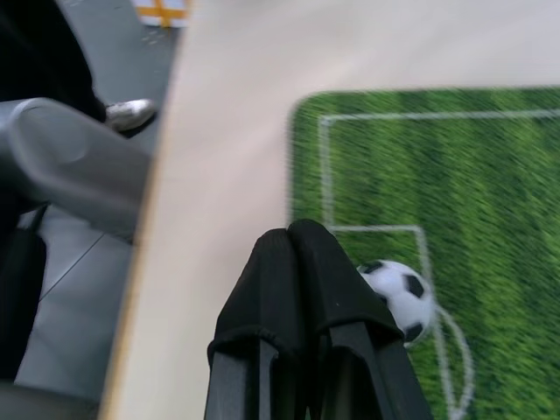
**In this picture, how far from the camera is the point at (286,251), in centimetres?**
roughly 8 cm

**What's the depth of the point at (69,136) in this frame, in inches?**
roughly 12 in

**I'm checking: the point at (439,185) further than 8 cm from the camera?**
yes

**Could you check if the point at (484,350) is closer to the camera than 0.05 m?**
no

